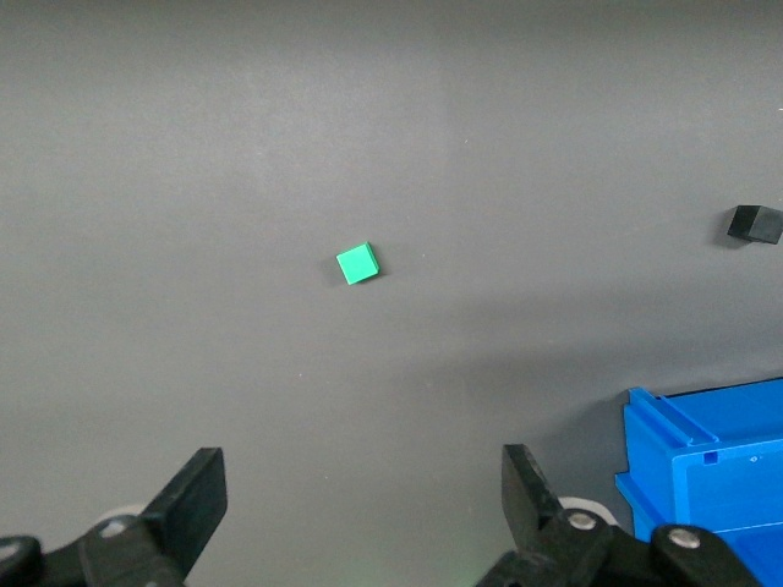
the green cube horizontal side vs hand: left
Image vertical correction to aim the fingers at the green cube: up
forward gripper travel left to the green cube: 39 cm
